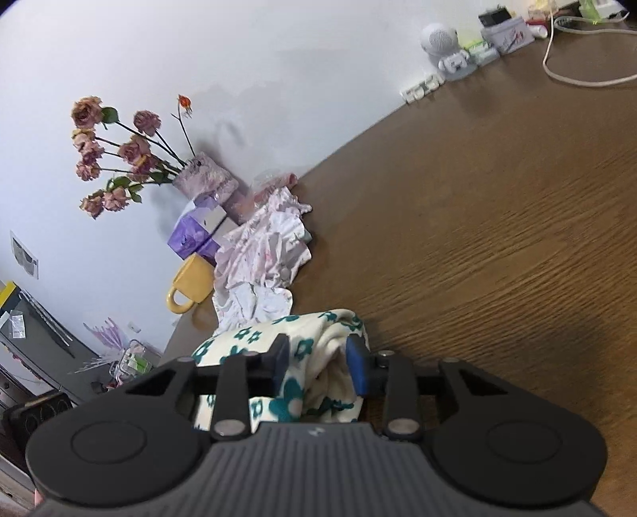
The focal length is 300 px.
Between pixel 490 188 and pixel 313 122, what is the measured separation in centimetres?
55.7

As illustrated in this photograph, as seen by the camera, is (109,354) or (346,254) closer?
(346,254)

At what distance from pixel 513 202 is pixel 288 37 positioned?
24.64 inches

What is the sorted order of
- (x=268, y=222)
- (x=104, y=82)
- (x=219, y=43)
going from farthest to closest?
(x=104, y=82) → (x=219, y=43) → (x=268, y=222)

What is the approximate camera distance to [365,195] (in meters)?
0.41

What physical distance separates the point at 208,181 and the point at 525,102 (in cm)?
70.6

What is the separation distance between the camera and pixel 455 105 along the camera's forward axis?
1.318ft

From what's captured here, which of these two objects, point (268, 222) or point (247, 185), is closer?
point (268, 222)

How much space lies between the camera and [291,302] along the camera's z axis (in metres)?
0.34

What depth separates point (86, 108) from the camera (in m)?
0.40

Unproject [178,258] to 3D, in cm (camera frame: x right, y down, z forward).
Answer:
(-55.0, -4.5, 107.4)

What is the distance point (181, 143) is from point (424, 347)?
2.769ft

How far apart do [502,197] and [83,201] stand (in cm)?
95.3

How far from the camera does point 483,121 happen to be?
12.32 inches

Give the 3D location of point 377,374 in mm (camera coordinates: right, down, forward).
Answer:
(19, 34, 91)

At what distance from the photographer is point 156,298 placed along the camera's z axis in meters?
1.27

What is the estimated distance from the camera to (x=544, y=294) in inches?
5.58

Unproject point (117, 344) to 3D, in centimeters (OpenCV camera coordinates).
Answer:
(-144.4, 53.1, 173.5)

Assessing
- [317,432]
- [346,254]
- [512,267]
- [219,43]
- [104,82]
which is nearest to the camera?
[317,432]

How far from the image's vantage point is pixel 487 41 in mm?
416

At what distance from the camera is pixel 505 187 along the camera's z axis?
8.69 inches

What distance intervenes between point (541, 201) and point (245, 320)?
0.36 metres

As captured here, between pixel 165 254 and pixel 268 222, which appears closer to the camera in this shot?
pixel 268 222
